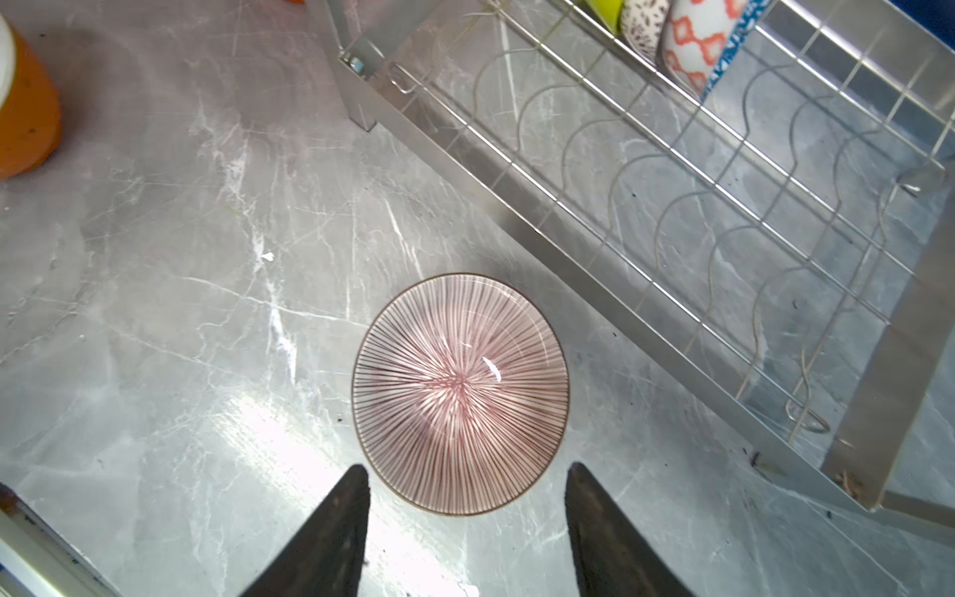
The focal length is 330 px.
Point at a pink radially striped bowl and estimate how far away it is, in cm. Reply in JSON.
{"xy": [460, 393], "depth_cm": 22.4}
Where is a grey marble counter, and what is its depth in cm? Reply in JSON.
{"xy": [180, 310], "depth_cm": 22.9}
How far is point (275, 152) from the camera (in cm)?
25.3
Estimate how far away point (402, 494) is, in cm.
16.7
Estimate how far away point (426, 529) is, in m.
0.218
